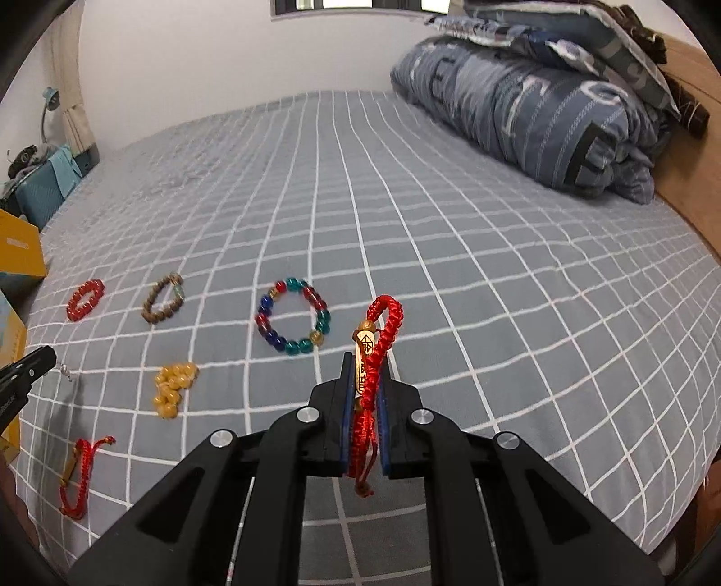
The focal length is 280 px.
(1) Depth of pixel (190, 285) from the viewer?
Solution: 23.1 centimetres
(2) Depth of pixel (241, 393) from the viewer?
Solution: 16.1 centimetres
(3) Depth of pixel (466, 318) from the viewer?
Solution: 20.1 centimetres
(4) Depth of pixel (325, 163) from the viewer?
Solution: 47.8 centimetres
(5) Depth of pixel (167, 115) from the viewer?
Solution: 75.3 centimetres
